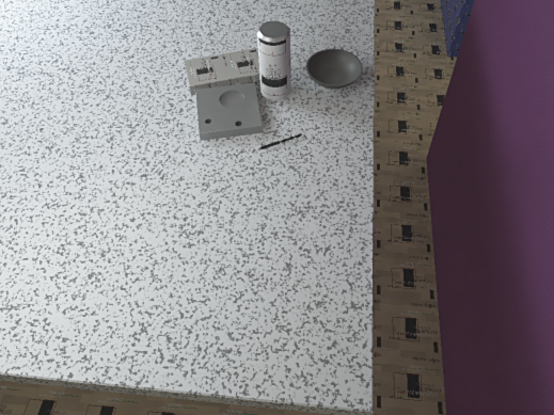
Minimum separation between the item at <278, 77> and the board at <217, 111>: 0.009m
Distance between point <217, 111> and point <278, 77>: 0.117m
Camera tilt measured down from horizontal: 56 degrees
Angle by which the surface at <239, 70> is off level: 1 degree
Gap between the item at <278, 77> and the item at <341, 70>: 0.032m
